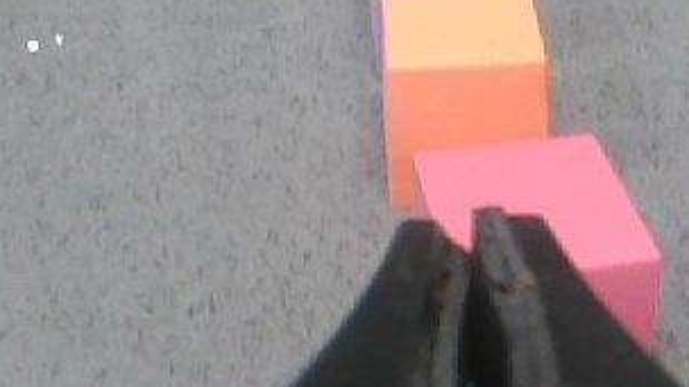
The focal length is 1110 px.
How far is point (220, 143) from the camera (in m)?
0.457
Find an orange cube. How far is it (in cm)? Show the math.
Location: (468, 66)
Opposite edges: (384, 99), (547, 92)
Size in the image = √((547 − 384)² + (99 − 92)²) = 163 px
True size ≈ 5.9 cm
Depth = focal length × true size / size in the image = 1110 × 5.9 / 163 = 40.2 cm
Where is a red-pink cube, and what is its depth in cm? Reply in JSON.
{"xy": [563, 179], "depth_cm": 33.9}
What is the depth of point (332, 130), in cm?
46.8
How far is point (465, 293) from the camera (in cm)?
11.1
